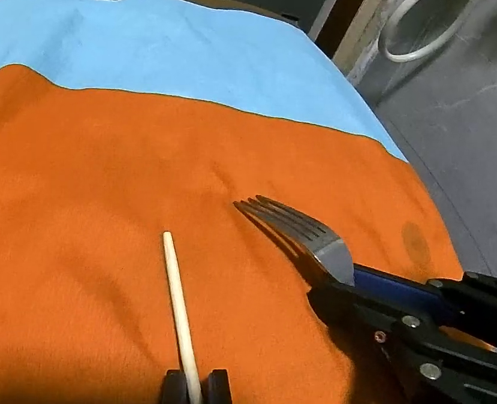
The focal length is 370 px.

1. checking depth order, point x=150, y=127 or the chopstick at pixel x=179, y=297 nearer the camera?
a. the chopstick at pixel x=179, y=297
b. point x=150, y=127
a
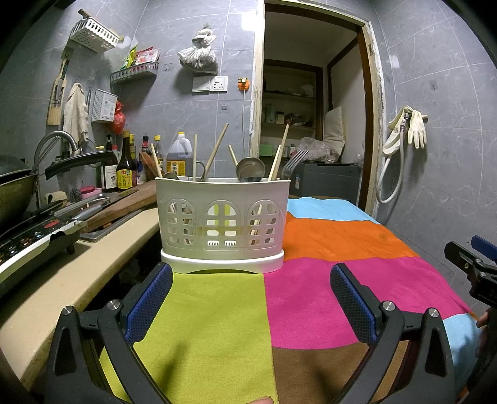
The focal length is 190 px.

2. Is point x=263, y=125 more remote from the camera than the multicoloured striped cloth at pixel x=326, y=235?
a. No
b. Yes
b
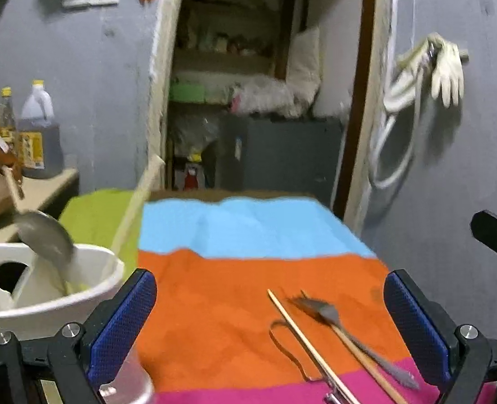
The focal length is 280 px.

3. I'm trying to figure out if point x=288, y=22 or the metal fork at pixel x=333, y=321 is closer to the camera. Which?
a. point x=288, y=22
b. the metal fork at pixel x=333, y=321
b
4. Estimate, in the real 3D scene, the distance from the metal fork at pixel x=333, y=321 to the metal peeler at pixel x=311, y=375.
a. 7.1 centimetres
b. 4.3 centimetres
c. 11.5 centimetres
a
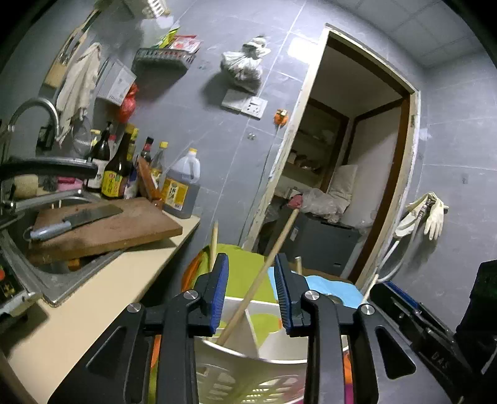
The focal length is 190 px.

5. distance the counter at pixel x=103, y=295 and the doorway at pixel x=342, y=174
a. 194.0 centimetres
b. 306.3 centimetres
a
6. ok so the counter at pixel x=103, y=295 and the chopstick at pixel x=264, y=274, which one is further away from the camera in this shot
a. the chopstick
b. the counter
b
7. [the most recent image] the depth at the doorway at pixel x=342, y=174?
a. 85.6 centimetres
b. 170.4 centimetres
b
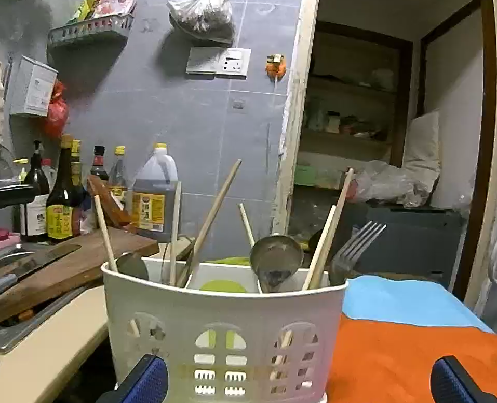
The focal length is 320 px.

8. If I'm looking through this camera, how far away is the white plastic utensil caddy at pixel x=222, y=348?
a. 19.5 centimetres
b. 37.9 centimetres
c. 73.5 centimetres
a
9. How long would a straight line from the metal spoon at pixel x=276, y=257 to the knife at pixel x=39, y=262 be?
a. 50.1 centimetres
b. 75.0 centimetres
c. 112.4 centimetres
a
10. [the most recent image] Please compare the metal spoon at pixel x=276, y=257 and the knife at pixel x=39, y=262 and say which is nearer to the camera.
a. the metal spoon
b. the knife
a
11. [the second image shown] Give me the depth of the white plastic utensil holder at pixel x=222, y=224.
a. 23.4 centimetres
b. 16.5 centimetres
a
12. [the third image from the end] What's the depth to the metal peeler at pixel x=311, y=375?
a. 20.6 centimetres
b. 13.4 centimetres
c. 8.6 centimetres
a
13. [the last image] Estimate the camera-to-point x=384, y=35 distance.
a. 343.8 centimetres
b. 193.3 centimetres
b
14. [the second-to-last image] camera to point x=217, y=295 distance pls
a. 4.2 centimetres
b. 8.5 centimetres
b
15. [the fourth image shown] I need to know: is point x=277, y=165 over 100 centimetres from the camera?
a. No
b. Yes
a
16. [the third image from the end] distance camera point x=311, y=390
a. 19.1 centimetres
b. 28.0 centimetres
a
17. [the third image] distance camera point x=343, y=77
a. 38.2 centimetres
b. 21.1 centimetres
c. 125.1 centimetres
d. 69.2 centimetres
c
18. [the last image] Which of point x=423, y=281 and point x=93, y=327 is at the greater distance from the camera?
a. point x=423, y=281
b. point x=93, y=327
a
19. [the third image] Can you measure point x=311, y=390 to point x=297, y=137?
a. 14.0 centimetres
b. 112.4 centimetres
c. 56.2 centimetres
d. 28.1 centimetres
b
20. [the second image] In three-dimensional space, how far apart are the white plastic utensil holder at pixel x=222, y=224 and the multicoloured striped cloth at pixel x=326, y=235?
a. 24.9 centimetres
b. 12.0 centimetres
a
